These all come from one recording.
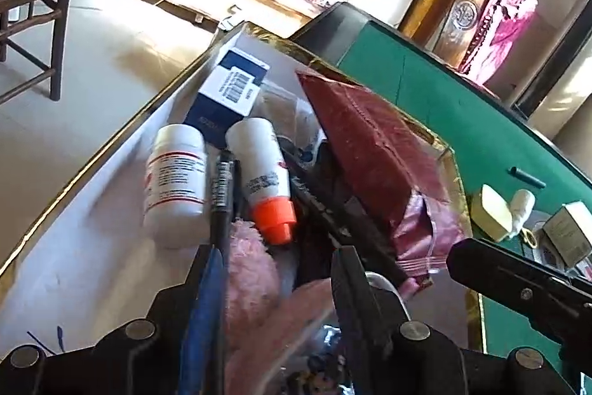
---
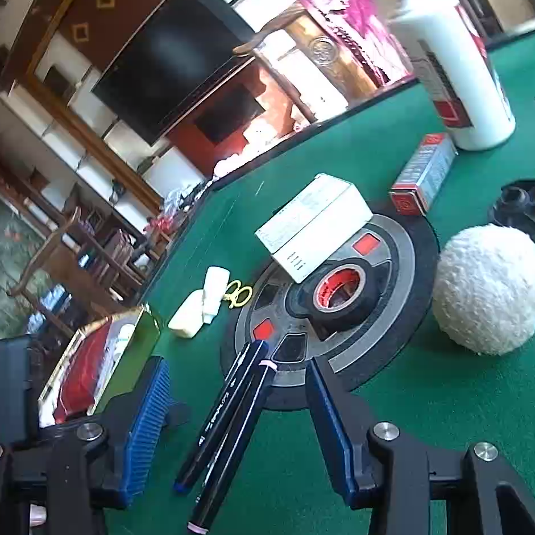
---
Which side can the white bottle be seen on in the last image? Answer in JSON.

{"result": "right"}

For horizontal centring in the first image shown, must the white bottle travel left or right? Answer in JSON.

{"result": "right"}

